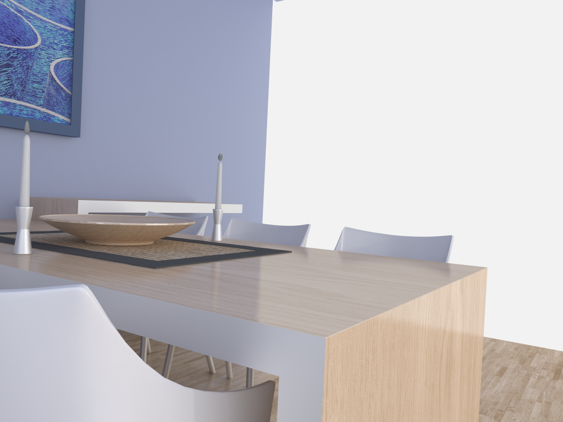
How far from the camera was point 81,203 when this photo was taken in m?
2.42

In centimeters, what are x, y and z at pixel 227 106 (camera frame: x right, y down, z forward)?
(-44, -86, 399)

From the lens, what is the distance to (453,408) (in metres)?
1.20

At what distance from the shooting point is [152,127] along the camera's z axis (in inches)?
132

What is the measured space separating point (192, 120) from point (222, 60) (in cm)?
62

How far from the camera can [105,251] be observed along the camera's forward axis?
1.37 metres

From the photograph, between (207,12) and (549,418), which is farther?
(207,12)

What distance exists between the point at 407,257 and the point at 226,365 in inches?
42.0

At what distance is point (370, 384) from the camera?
756 mm

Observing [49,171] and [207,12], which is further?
[207,12]

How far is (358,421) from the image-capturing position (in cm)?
73

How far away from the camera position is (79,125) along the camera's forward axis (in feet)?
9.24

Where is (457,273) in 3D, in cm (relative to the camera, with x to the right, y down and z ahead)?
(46, 17, 129)

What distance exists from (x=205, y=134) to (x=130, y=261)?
2696 mm

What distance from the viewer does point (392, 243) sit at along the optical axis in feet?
6.31

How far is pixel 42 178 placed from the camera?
8.93ft

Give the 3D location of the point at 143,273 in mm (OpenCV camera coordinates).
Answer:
(-300, 135, 1056)

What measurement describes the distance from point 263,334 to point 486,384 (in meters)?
2.21

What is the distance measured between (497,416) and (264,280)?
1.62 metres

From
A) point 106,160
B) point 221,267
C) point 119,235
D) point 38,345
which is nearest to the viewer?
point 38,345

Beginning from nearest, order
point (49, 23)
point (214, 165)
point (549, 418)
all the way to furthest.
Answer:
point (549, 418) → point (49, 23) → point (214, 165)

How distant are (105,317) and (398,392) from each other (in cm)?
56

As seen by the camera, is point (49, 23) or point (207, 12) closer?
point (49, 23)
